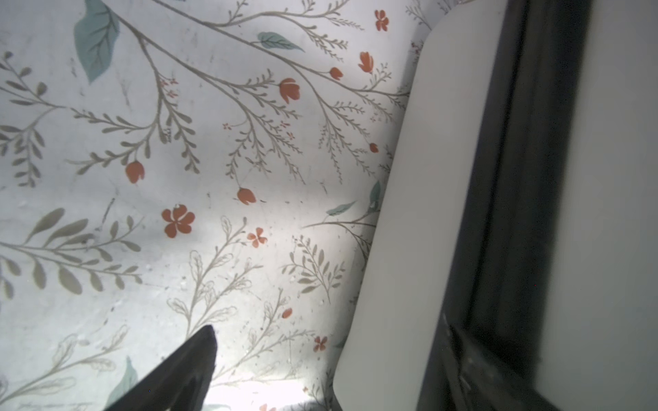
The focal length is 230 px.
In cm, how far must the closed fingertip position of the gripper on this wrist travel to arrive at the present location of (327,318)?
9.2

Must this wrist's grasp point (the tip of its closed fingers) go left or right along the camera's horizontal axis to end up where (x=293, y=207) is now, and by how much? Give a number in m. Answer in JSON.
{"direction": "left", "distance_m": 0.025}

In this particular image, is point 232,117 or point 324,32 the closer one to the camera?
point 232,117

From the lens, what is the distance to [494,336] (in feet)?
0.305

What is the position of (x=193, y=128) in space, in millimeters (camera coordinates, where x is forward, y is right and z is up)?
(133, -79, 42)

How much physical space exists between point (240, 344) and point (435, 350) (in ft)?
0.385

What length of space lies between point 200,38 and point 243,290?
144 mm

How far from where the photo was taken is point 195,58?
13.3 cm

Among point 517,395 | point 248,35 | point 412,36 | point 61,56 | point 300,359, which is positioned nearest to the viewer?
point 517,395

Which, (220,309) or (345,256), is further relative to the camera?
(345,256)

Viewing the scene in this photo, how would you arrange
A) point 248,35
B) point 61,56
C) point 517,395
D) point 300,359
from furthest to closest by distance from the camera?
point 300,359 → point 248,35 → point 61,56 → point 517,395

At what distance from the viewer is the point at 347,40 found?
18.1cm

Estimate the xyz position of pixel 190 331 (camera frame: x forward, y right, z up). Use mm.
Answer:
(136, -82, -70)

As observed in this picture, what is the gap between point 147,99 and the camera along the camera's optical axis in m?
0.123

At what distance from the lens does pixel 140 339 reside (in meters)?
0.125

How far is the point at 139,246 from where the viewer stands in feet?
0.405

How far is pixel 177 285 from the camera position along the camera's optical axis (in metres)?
0.132

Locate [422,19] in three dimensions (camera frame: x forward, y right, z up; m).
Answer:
(0.219, 0.088, 0.166)

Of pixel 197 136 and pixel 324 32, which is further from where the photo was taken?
pixel 324 32

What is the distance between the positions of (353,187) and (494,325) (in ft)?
0.398

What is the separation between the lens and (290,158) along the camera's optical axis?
0.162 m

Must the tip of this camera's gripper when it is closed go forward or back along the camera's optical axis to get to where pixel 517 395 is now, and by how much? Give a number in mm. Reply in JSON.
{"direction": "back", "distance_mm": 34}

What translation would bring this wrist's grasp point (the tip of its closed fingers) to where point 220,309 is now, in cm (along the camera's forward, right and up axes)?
(4.9, -6.7, -1.0)

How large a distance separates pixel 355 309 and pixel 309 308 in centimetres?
4.3

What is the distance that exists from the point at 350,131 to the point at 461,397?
0.160m

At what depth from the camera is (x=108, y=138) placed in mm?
116

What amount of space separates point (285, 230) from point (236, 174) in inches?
1.88
